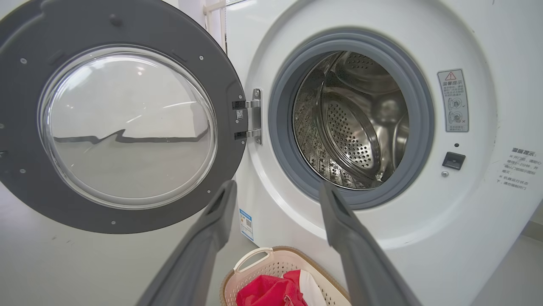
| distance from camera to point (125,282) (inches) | 22.4 |
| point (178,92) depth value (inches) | 15.5 |
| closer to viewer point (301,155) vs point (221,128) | point (221,128) |
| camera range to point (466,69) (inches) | 9.5 |
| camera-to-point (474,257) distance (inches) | 10.7 |
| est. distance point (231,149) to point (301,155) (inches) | 7.3 |
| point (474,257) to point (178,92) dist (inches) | 21.2 |
